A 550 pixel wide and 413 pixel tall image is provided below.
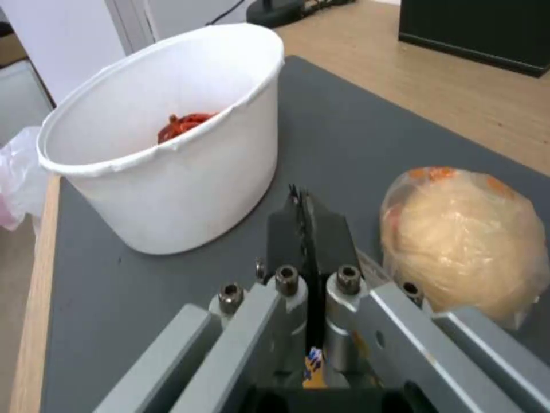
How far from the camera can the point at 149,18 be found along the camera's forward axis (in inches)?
34.12

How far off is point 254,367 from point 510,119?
1.141 feet

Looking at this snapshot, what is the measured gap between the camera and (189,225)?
0.799ft

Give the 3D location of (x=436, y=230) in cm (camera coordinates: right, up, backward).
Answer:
(9.5, -1.2, -16.4)

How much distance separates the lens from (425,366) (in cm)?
6.1

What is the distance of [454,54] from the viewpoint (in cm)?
40.1

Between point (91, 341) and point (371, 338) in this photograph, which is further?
point (91, 341)

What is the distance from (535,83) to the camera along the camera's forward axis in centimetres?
31.8

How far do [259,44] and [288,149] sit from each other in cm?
9.3

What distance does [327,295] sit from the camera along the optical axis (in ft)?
0.301

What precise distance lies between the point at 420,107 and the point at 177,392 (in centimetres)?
35.5

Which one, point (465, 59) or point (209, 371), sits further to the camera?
point (465, 59)

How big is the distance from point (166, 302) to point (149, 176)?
8.8 centimetres

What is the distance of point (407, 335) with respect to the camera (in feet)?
0.218

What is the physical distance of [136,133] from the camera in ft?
1.161

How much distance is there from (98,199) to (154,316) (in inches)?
3.33

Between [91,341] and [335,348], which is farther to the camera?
[91,341]

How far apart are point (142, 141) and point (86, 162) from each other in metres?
0.084

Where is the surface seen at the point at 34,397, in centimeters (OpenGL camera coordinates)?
(-18.3, -10.9, -20.8)

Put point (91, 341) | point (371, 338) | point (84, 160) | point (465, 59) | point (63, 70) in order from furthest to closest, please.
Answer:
point (63, 70) → point (465, 59) → point (84, 160) → point (91, 341) → point (371, 338)

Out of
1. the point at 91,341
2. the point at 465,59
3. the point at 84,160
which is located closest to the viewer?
the point at 91,341

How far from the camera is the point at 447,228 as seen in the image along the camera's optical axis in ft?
0.528

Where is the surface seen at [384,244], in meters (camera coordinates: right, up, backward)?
(0.075, -0.021, -0.196)
